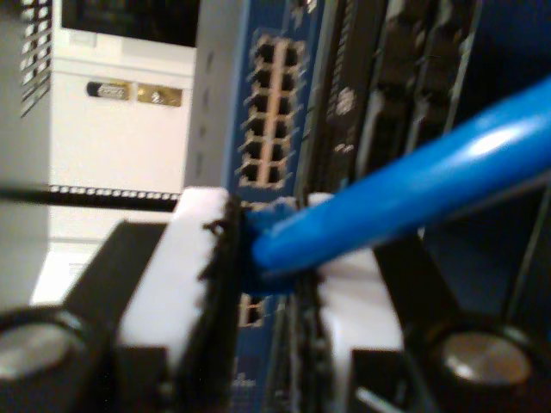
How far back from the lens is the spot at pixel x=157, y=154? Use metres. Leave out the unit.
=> 2.78
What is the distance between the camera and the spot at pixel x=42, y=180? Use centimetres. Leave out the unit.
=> 67
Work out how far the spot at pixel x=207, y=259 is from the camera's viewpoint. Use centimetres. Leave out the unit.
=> 8
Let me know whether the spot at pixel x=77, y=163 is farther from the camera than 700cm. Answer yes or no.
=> No
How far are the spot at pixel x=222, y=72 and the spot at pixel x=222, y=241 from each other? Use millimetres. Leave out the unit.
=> 272
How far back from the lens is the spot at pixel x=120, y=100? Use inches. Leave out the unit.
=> 105
